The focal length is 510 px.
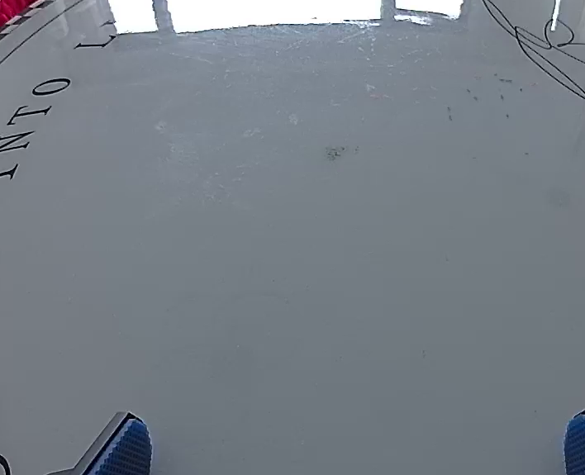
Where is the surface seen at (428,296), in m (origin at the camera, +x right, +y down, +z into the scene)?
(0.038, 0.016, 0.138)

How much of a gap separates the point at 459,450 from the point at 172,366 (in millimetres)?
78

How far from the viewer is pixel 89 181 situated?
7.13 inches

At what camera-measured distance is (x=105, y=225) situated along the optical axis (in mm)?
166

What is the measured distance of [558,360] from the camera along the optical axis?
0.12 m

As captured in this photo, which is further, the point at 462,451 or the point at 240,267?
the point at 240,267

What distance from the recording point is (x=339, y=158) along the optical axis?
0.575ft

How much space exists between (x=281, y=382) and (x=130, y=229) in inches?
2.96

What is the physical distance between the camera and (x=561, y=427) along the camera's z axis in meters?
0.11

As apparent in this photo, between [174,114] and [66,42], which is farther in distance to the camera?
[66,42]

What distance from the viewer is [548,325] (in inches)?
4.99

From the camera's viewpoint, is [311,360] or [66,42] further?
[66,42]

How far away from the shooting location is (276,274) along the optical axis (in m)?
0.15

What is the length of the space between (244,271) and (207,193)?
0.04 metres

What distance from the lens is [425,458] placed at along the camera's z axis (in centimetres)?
10.9

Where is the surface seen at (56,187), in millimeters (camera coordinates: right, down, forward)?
(-91, -21, 181)

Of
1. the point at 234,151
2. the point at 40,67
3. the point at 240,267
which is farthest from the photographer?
the point at 40,67

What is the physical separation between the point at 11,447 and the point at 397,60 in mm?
206

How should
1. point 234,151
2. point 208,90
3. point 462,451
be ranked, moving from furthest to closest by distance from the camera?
point 208,90, point 234,151, point 462,451

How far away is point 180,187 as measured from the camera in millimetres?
174

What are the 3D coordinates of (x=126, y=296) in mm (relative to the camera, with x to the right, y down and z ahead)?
(-50, 17, 148)

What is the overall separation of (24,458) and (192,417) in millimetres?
51

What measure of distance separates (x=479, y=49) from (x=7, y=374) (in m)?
0.23
